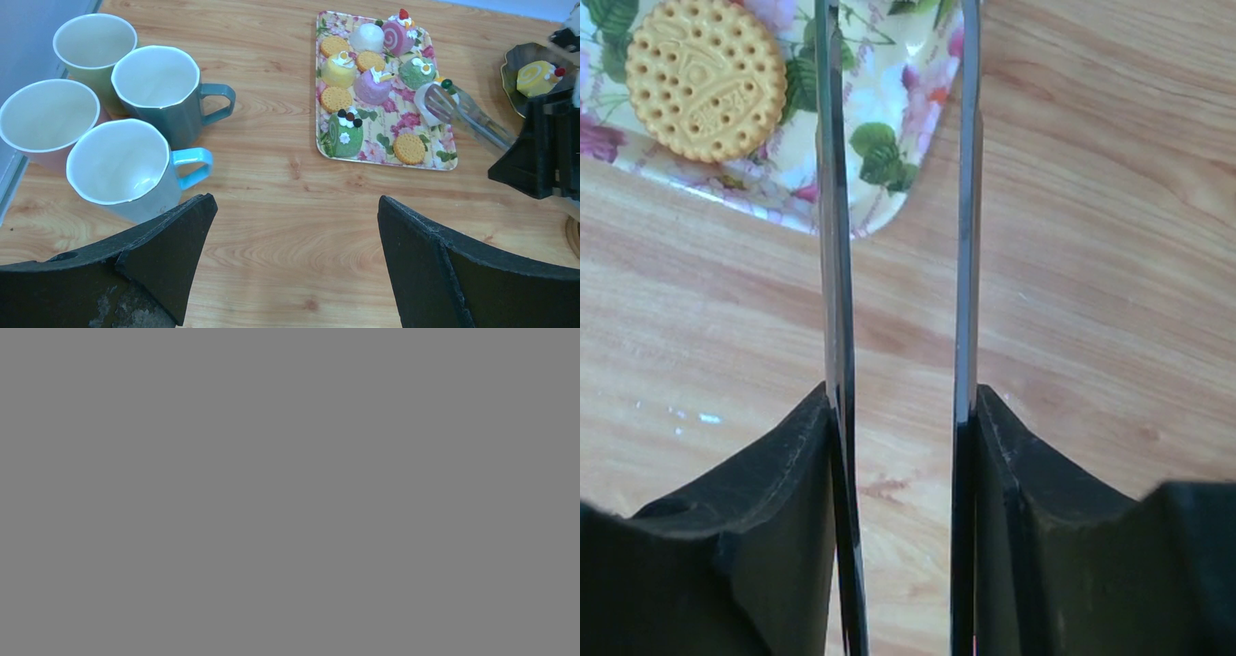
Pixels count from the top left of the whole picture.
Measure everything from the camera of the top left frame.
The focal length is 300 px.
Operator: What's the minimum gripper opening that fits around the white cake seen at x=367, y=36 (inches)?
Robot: 2.2 inches.
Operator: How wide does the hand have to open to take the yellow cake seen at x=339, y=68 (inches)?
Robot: 2.1 inches.
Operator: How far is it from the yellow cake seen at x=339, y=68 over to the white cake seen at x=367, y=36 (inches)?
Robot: 3.8 inches.
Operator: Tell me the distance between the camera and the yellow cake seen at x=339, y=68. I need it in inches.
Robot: 17.6 inches.
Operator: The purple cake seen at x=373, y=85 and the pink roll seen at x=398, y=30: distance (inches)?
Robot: 5.0 inches.
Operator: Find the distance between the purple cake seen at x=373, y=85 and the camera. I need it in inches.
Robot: 17.5 inches.
